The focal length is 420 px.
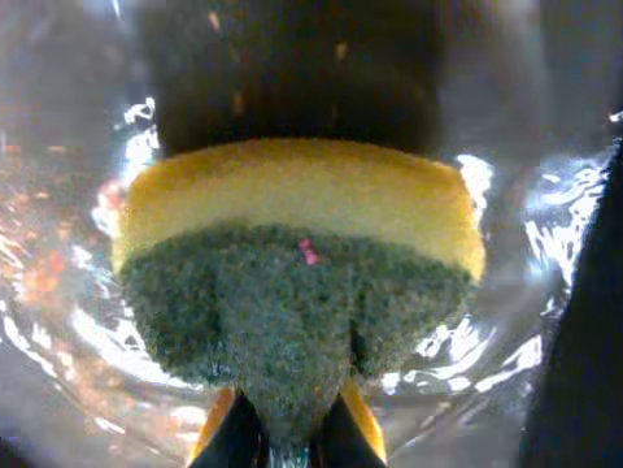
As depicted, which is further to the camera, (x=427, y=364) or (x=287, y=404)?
(x=427, y=364)

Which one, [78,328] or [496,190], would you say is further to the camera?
[78,328]

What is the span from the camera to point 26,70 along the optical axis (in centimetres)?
7.3

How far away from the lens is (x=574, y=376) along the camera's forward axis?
0.367 feet

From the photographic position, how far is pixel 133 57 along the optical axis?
72mm

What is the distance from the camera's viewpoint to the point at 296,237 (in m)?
0.07

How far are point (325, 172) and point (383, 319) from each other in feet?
0.09

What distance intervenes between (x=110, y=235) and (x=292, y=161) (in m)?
0.05

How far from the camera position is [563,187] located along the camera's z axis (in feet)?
0.30

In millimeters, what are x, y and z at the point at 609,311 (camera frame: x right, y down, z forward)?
(66, 17, 97)

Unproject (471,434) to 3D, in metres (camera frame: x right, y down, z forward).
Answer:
(0.054, 0.068, 0.145)

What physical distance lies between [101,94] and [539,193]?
0.294 feet

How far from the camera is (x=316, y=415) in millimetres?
68

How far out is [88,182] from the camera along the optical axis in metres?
0.09

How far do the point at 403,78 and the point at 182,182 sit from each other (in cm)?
4.3

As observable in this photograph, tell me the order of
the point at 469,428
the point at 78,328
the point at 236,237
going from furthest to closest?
the point at 469,428 > the point at 78,328 > the point at 236,237

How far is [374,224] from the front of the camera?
7.0 cm

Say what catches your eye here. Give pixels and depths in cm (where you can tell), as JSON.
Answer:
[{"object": "glossy black tray", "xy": [621, 312]}, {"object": "sponge", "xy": [304, 247], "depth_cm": 6.7}]
